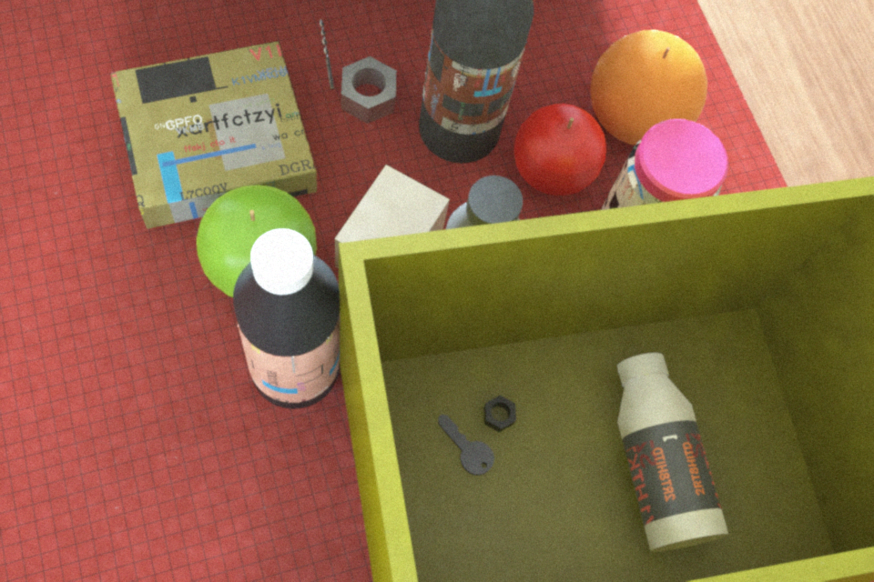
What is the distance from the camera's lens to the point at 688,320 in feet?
2.26

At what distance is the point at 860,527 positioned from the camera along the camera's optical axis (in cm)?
60.2

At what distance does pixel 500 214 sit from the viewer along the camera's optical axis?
55.0 centimetres

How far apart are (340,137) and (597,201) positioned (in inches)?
7.48

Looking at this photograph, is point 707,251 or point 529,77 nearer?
point 707,251

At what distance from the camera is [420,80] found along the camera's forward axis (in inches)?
29.50

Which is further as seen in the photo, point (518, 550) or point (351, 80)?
point (351, 80)

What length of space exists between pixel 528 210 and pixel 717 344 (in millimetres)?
160

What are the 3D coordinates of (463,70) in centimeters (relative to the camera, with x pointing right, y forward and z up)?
(1.7, 62.3, 13.7)

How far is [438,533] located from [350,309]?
7.64 inches

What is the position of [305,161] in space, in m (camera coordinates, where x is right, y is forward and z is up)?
(-0.089, 0.680, 0.088)

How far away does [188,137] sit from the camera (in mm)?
679

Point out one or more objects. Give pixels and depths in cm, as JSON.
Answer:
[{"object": "nut", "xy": [503, 405], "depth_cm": 64.8}, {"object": "key", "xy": [468, 448], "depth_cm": 63.8}]

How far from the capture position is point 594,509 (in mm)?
633

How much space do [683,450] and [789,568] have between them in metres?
0.15

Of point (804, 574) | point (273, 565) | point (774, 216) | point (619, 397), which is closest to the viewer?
point (804, 574)

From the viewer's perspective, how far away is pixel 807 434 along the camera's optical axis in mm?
651

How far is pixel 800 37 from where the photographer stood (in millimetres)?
1957
